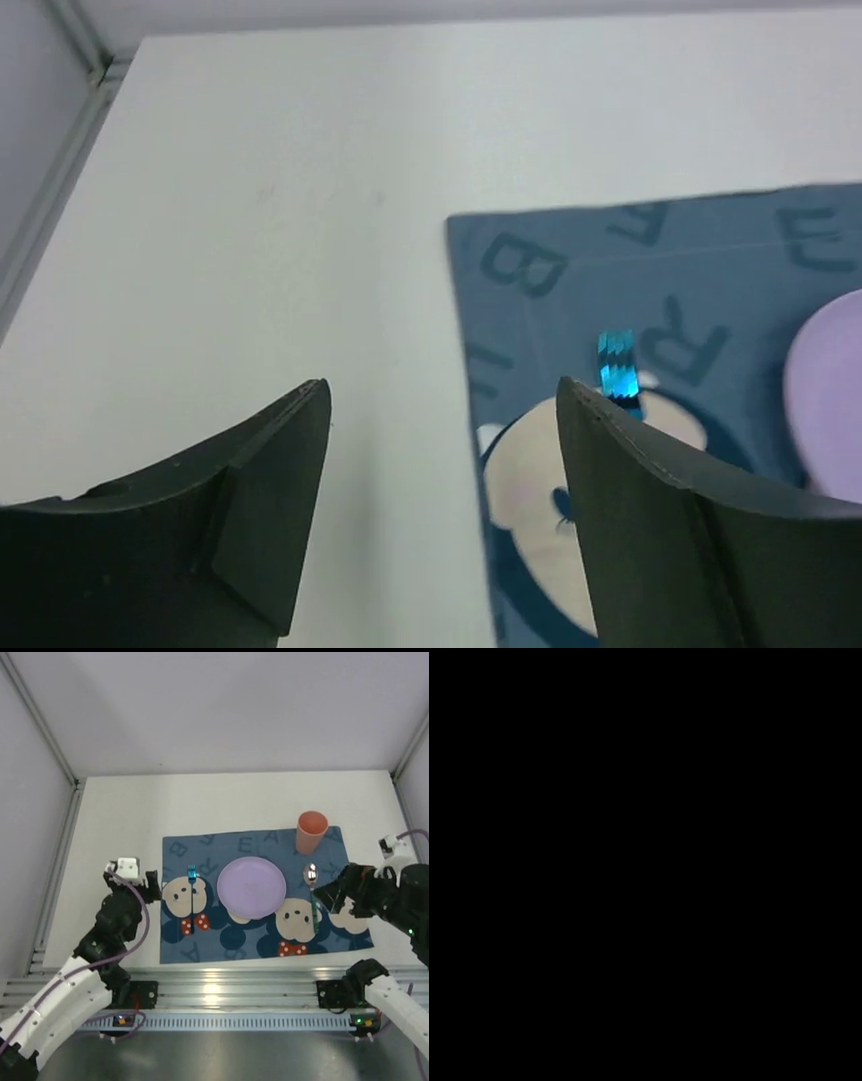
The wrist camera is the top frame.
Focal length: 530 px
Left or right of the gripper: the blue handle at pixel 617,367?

That's right.

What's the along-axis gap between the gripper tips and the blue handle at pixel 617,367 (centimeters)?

Roughly 10.9cm.

